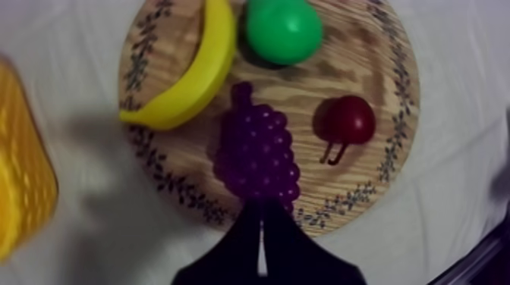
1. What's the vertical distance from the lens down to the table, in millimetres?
approx. 291 millimeters
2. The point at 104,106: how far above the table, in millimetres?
approx. 0 millimeters
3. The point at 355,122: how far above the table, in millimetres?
approx. 48 millimeters
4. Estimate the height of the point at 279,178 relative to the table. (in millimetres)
approx. 51 millimeters
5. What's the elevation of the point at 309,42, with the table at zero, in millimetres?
approx. 57 millimeters
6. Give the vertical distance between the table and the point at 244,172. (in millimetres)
approx. 51 millimeters
